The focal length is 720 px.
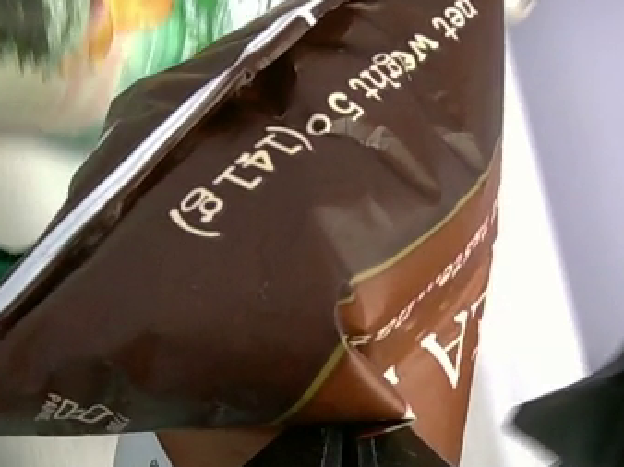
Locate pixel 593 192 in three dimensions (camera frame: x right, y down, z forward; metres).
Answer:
(0.302, -0.044, 0.757)

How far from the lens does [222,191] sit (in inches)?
4.01

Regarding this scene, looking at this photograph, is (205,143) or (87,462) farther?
(87,462)

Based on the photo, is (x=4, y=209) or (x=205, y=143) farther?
(x=4, y=209)

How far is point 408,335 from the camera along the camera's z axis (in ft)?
0.393

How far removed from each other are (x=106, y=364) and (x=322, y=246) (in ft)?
0.105

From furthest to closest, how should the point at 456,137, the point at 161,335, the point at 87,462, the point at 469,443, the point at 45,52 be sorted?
the point at 469,443 → the point at 87,462 → the point at 45,52 → the point at 456,137 → the point at 161,335

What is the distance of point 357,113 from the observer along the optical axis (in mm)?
119

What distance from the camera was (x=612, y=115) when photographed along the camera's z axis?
74.3 cm

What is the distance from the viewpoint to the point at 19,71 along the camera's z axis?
264 mm

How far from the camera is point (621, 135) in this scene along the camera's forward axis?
737 mm

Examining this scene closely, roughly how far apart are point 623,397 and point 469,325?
247mm

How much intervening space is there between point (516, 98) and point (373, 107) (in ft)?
2.140

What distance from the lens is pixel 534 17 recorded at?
0.801m

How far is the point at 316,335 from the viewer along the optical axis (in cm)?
9.4

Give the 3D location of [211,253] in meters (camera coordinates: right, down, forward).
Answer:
(-0.013, 0.003, 0.096)

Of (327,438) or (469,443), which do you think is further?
(469,443)

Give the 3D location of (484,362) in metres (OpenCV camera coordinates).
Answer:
(0.137, 0.103, 0.558)

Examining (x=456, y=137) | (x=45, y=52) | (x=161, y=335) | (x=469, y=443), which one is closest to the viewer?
(x=161, y=335)

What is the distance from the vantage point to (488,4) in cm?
15.3

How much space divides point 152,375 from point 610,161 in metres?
0.739

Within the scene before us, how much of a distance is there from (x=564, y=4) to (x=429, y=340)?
0.742 meters

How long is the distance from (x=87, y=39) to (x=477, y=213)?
19.2cm
